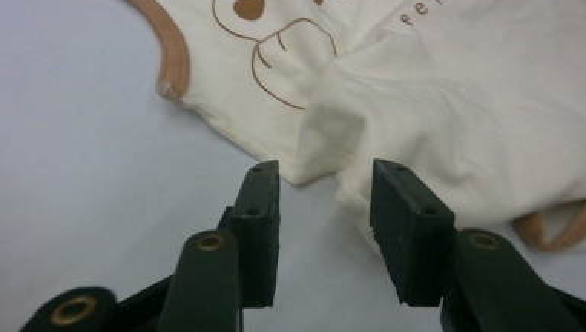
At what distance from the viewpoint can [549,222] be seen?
15.6cm

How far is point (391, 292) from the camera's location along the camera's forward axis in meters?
0.147

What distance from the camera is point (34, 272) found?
0.151 m

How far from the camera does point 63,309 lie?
5.4 cm

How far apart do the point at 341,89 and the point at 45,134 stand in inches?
6.26

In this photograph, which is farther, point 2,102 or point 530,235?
point 2,102

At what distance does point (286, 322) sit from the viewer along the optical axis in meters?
0.143

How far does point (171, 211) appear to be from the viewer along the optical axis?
6.40 inches

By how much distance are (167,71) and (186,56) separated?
0.051 ft

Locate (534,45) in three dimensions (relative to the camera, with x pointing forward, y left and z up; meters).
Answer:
(0.187, -0.139, 0.069)

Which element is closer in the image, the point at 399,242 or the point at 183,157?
the point at 399,242

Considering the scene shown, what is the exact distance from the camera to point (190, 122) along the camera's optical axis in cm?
18.2

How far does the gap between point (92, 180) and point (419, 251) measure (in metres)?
0.162

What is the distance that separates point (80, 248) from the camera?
15.6 centimetres

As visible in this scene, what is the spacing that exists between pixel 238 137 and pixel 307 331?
99mm

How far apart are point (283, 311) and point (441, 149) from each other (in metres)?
0.096

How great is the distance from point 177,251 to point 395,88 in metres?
0.132

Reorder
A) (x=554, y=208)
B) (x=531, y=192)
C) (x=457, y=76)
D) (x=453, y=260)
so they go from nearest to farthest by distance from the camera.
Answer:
(x=453, y=260), (x=531, y=192), (x=554, y=208), (x=457, y=76)

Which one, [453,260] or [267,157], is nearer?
[453,260]

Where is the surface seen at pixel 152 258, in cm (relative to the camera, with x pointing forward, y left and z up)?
(15.4, 6.4, -4.3)

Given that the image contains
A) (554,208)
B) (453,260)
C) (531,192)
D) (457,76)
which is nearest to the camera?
(453,260)

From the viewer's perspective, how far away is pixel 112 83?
193 mm

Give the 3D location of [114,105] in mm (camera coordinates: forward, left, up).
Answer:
(187, 100, 34)
